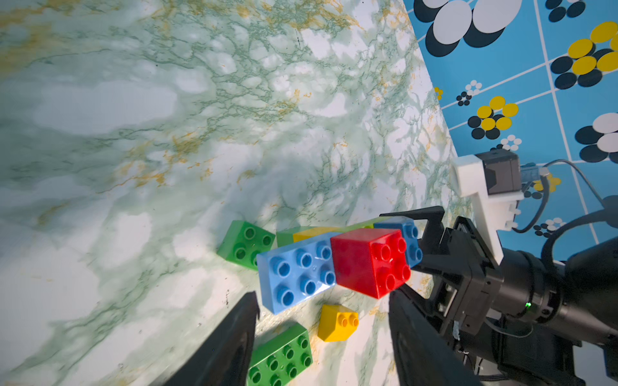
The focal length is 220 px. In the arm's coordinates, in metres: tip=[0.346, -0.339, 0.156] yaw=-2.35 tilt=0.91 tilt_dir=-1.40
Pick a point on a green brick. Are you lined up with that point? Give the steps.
Green brick: at (248, 240)
Where the gripper would land, going straight down: (284, 289)
Offset right in the image ≈ 0.000 m
Offset up in the image ≈ 0.024 m
Image right, in the arm's axes = (cos(yaw), sin(yaw)) = (cos(-2.35), sin(-2.35)) = (-0.703, -0.711)
Image up, in the arm's axes = (-sin(yaw), cos(yaw)) = (0.711, -0.703)
Move = offset right × image right + offset up × image up = 0.000 × (-0.703, -0.711) + 0.024 × (0.711, -0.703) = (0.017, -0.017) m
Target = tip + move = (0.346, -0.339) + (0.017, -0.017) = (0.363, -0.356) m
Length of the move = √(0.017² + (-0.017)²) = 0.024 m
Lined up (within 0.02 m)? 0.024 ≥ 0.02, so no
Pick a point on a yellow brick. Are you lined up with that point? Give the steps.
Yellow brick: at (338, 318)
Where the gripper would land, going straight down: (284, 289)
Offset right in the image ≈ 0.106 m
Offset up in the image ≈ -0.054 m
Image right, in the arm's axes = (cos(yaw), sin(yaw)) = (cos(-2.35), sin(-2.35)) = (-0.703, -0.711)
Image up, in the arm's axes = (-sin(yaw), cos(yaw)) = (0.711, -0.703)
Move = offset right × image right + offset up × image up = 0.106 × (-0.703, -0.711) + (-0.054) × (0.711, -0.703) = (-0.113, -0.037) m
Target = tip + move = (0.346, -0.339) + (-0.113, -0.037) = (0.233, -0.376) m
Length of the move = √((-0.113)² + (-0.037)²) = 0.119 m
Lined up (within 0.02 m)? 0.119 ≥ 0.02, so no
